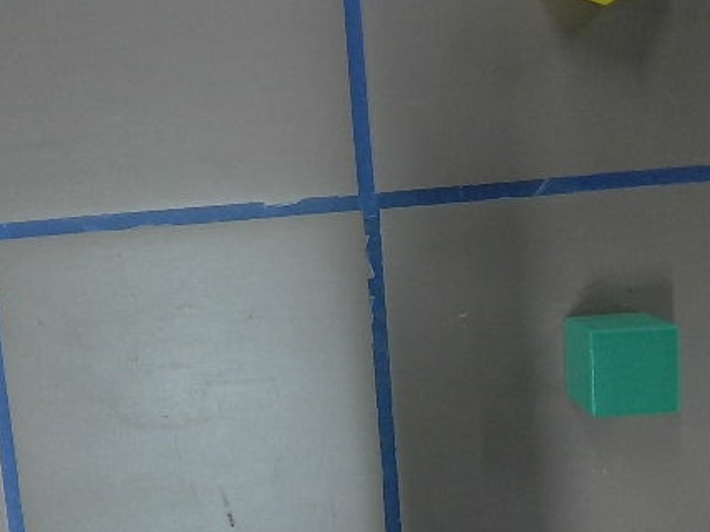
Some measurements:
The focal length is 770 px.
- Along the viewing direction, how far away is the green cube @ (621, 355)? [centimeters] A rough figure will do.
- ~42 cm
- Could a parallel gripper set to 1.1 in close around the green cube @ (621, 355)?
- no
